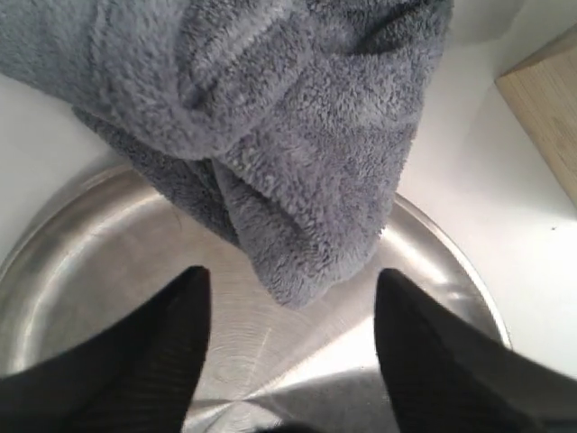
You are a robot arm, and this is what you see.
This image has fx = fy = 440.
Along the gripper's axis, how far is the plate at (81, 261) ahead of the jaws? Reply in plain English. Moving straight along its axis, the tool tip reaches the level of the plate at (81, 261) after 9.5 centimeters.
Measure the sideways offset of the plate at (81, 261) from the jaws. Reply in plain English. Relative to the jaws, the side-to-side position of the plate at (81, 261) is 10.1 centimeters left.
